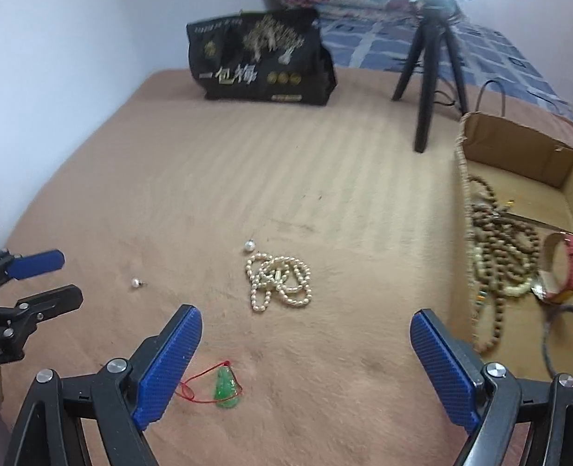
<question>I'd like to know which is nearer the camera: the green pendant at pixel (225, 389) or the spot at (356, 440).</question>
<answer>spot at (356, 440)</answer>
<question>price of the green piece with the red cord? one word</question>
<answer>Unknown</answer>
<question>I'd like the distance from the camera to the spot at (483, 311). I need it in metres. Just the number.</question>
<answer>0.169</answer>
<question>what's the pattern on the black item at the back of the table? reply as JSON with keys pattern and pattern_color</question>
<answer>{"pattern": "plant-like branches", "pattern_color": "white"}</answer>
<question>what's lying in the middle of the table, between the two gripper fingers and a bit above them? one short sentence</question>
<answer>It's a loosely coiled string of small whitish beads, like a bracelet.</answer>
